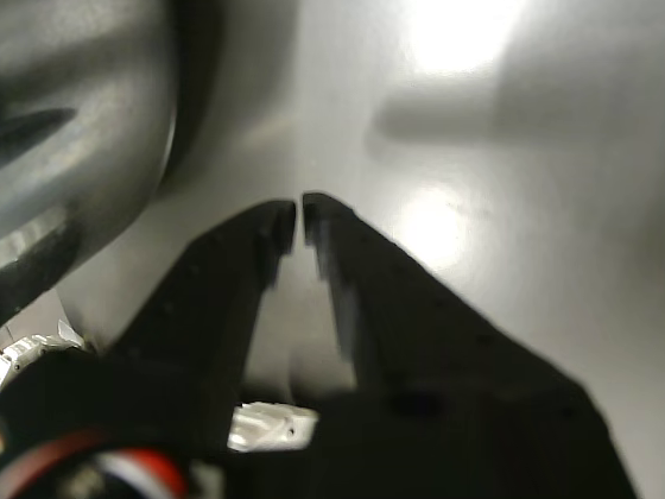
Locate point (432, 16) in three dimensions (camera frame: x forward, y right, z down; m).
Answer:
(0.111, 0.024, -0.056)

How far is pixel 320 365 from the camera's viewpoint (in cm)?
20.6

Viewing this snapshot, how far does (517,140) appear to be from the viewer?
0.385 ft

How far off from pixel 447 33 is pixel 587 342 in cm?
9.5

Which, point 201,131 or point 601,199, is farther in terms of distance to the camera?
point 201,131

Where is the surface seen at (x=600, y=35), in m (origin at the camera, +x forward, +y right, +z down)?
(0.092, 0.060, -0.048)

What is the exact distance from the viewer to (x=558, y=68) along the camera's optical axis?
0.334 ft

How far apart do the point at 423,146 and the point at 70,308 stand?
0.953ft

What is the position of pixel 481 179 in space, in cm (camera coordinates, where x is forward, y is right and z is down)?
(12.9, 3.9, -1.8)

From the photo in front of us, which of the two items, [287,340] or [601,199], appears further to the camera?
[287,340]

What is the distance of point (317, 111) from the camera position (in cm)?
14.4

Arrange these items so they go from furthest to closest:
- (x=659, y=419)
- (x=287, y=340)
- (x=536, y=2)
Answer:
(x=287, y=340)
(x=659, y=419)
(x=536, y=2)

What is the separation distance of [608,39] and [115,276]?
0.255 m

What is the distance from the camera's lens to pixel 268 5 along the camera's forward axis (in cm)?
13.2

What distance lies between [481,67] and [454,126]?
0.060 ft

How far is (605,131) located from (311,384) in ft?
0.522

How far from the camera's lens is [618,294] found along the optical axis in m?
0.122

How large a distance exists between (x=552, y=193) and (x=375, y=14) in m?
0.063

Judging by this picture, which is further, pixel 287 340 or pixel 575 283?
pixel 287 340

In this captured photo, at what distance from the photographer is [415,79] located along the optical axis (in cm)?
12.3

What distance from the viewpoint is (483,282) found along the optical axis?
145 mm

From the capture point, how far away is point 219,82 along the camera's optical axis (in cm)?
15.6

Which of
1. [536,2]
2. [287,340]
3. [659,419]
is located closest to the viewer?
[536,2]
